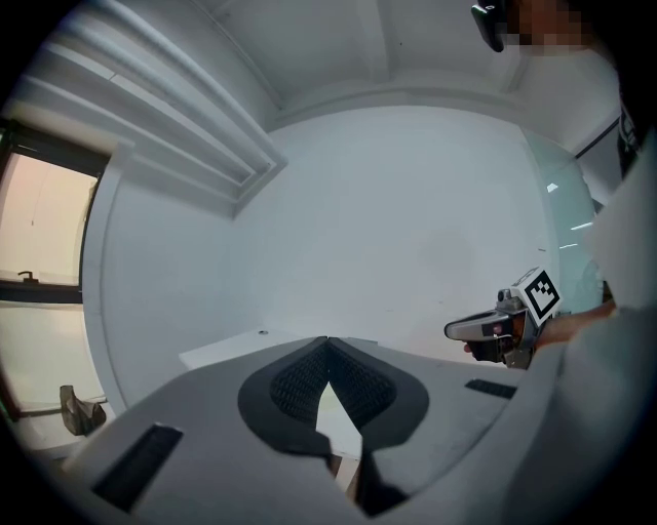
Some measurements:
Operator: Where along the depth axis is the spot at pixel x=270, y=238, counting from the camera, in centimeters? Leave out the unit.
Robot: 110.2
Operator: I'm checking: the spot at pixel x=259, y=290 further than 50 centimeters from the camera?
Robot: yes
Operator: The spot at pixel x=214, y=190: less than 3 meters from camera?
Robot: yes
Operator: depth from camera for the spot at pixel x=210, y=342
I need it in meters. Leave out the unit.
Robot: 1.054
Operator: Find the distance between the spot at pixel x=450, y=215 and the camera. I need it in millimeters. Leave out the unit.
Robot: 735
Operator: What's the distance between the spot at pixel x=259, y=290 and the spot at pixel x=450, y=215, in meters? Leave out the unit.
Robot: 1.354
